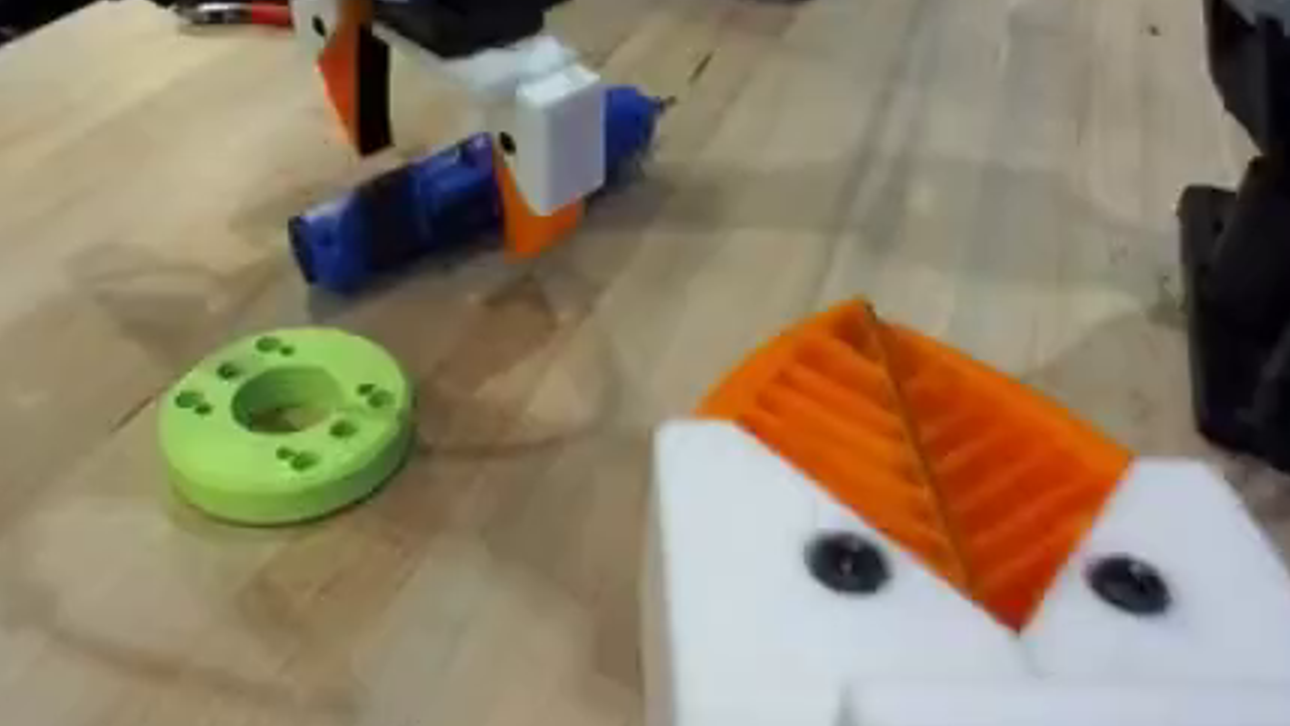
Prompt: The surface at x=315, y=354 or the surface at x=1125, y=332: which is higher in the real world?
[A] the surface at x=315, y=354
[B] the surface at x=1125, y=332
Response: A

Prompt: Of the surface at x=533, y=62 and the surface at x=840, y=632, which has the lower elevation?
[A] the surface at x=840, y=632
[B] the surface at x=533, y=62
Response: B

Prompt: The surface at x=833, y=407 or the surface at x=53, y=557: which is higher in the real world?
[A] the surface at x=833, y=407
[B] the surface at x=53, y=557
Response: A

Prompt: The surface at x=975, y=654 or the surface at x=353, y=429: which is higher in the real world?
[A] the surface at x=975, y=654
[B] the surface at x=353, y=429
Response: A

